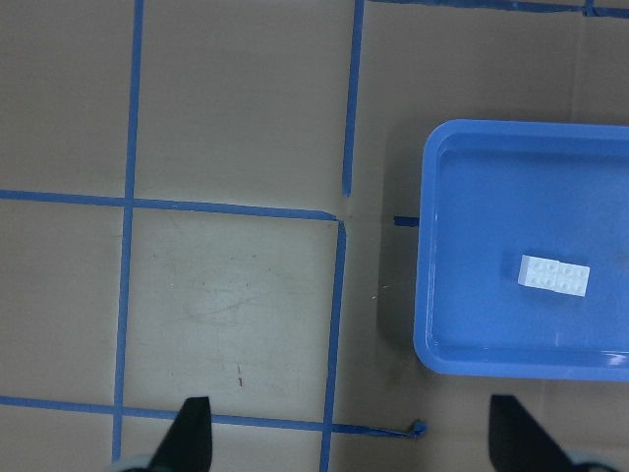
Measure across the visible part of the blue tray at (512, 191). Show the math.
Actual span ≈ 26.2 cm
Opposite edges: (520, 376), (530, 123)
Span in pixels = √((530 − 520)² + (376 − 123)²) = 253 px
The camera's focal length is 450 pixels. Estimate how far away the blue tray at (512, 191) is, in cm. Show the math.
Distance from the camera = focal length × actual span ÷ span in pixels = 450 × 26.2 ÷ 253 = 46.6 cm
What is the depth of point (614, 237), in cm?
49.7
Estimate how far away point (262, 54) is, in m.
0.499
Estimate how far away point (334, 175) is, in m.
0.503
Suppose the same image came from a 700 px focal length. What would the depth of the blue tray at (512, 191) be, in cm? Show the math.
Distance from the camera = focal length × actual span ÷ span in pixels = 700 × 26.2 ÷ 253 = 72.5 cm
